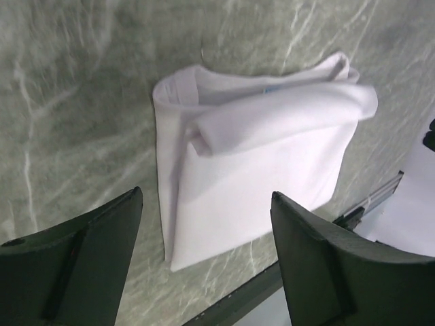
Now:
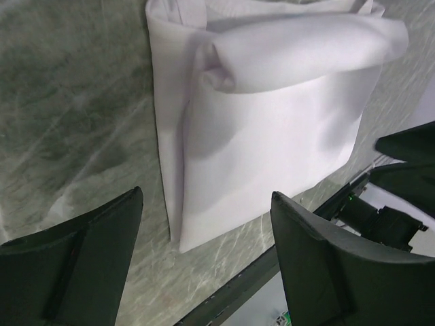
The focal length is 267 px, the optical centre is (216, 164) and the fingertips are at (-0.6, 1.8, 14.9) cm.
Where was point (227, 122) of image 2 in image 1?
[210, 175]
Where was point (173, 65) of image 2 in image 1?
[171, 131]
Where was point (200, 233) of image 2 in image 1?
[190, 255]
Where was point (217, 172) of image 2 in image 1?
[204, 208]
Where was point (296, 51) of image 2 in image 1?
[265, 123]
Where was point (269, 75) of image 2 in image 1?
[241, 142]
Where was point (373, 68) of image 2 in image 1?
[346, 124]
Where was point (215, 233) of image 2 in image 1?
[205, 256]
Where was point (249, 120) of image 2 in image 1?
[228, 172]
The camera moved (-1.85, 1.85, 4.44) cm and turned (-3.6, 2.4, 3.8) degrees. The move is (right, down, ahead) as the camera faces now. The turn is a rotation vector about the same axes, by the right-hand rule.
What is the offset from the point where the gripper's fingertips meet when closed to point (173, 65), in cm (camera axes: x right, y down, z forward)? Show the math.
Same point in image 1: (171, 131)
Lens distortion: small
With the camera's turn undone = (171, 131) rotated by (3.6, -2.4, -3.8) degrees = (156, 117)
Shift in y = 117 - 65 = 52 px
Pixels from centre = 117 - 164 = -47 px
Depth = (focal length · move down - pixels from centre · move ahead) / shift = (267 · 1.85 - (-47) · 4.44) / 52 = (493.95 - (-208.68)) / 52 = 702.63 / 52 = 13.5 cm
Right of the camera = (x - centre x) · depth / focal length = (173 - 216) · 13.5 / 267 = -2.2 cm
Down from the camera = (y - centre y) · depth / focal length = (65 - 164) · 13.5 / 267 = -5.0 cm
Offset = (right, down, depth) - fingertips = (-2.2, -5.0, 13.5) - (-0.6, 1.8, 14.9) = (-1.6, -6.8, -1.4) cm
Between the fingers? no
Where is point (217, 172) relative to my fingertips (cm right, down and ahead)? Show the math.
Same point in image 1: (204, 208)
Lens distortion: small
With the camera's turn undone = (204, 208) rotated by (3.6, -2.4, -3.8) degrees = (195, 192)
Shift in x = 195 - 217 = -22 px
Pixels from centre = 195 - 216 = -21 px
Depth = (focal length · move right - pixels from centre · move ahead) / shift = (267 · (-1.85) - (-21) · 4.44) / (-22) = (-493.95 - (-93.24)) / (-22) = -400.71 / (-22) = 18.2 cm
Right of the camera = (x - centre x) · depth / focal length = (217 - 216) · 18.2 / 267 = 0.1 cm
Down from the camera = (y - centre y) · depth / focal length = (172 - 164) · 18.2 / 267 = 0.5 cm
Offset = (right, down, depth) - fingertips = (0.1, 0.5, 18.2) - (-0.6, 1.8, 14.9) = (0.7, -1.3, 3.3) cm
Between the fingers? no
